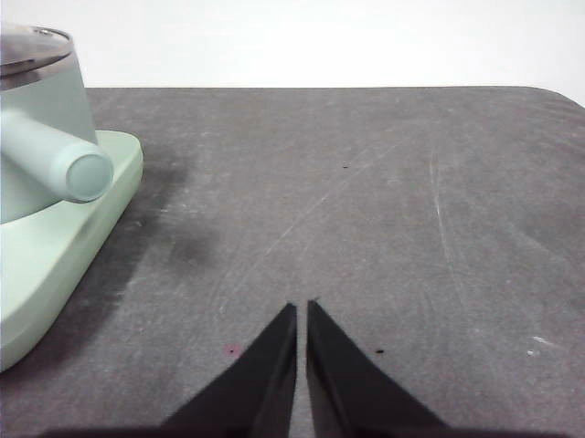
Q: Identify whichever of the spot at x=194, y=112 and the spot at x=35, y=92 lies farther from the camera.
A: spot at x=194, y=112
Q: What's the straight distance from the spot at x=194, y=112 over to the spot at x=484, y=249 in cm? Just the number.
A: 42.6
Q: How far is the spot at x=475, y=261 from me, looking through this camera in cm? Just the number.
A: 31.9
Q: Judging by depth only, is the spot at x=484, y=249 nearer to the viewer than the spot at x=534, y=317?
A: no
Q: camera to the spot at x=401, y=360 distance pls
Answer in cm. Just the number.
A: 24.4
Q: Tell me the distance between the camera and the spot at x=24, y=254. Answer in cm. Just the number.
A: 23.6
Q: Please give distance of the spot at x=24, y=254 from the spot at x=534, y=317. Answer in cm. Just the number.
A: 31.7
